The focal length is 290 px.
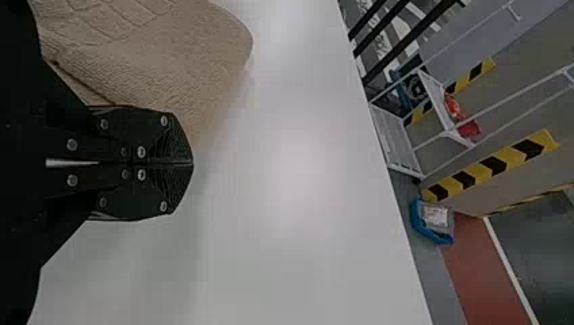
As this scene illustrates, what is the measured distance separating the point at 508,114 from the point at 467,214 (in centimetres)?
94.6

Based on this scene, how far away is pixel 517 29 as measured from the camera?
71.47 inches

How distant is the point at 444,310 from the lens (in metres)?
1.606

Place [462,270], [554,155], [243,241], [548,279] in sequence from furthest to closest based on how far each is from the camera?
[548,279]
[462,270]
[554,155]
[243,241]

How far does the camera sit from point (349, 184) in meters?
0.349

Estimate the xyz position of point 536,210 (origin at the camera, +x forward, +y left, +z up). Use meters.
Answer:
(3.564, -3.004, -0.604)

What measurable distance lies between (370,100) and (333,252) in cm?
204.0

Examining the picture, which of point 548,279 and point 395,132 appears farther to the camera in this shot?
point 548,279

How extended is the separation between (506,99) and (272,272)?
5.491ft

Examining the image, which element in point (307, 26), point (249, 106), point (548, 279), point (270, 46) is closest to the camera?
point (249, 106)

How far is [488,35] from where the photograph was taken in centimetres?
195.8

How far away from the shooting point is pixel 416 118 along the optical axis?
2275 millimetres

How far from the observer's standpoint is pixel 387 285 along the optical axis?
298 millimetres

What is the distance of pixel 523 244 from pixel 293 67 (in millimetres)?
3347

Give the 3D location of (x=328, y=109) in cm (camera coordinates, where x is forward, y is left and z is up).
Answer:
(40.9, -5.1, 7.3)

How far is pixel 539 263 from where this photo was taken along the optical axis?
2.748 metres

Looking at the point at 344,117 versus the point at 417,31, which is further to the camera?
the point at 417,31

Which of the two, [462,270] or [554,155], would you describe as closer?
[554,155]

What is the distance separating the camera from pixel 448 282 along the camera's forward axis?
176.0 cm

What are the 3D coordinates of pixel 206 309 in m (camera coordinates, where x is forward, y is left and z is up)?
(0.199, 0.058, -0.101)

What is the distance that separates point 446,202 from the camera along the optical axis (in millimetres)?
2083

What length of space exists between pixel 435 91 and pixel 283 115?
1829 mm

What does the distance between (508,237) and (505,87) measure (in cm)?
157.9
